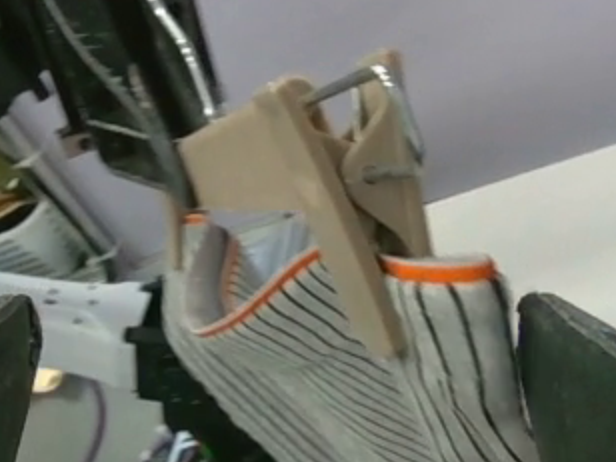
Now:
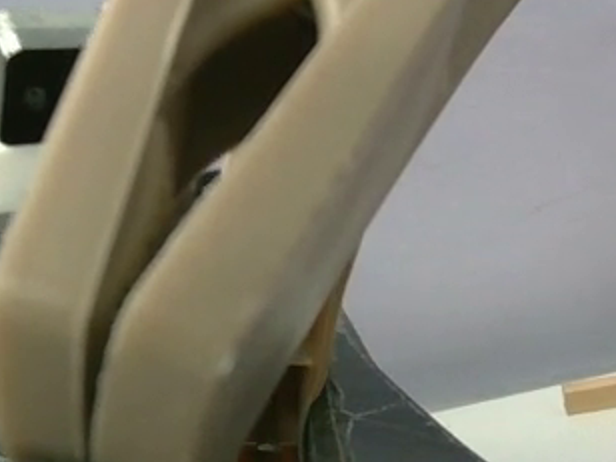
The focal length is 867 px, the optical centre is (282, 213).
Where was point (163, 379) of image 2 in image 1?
moved
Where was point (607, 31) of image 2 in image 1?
out of view
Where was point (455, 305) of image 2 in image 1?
out of view
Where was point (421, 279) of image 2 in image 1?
out of view
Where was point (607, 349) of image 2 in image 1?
out of view
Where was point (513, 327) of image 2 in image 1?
out of view
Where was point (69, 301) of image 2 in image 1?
moved
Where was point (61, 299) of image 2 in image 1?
moved
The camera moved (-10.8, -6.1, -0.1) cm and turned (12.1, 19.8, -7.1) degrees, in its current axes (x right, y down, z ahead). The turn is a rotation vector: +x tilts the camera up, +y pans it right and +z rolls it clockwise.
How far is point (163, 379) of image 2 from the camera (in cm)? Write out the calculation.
Same point in image 1: it moved, so can't triangulate
Depth by eye: about 5.8 cm
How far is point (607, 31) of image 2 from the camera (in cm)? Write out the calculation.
Same point in image 1: out of view, so can't triangulate
Depth by eye: about 69.8 cm
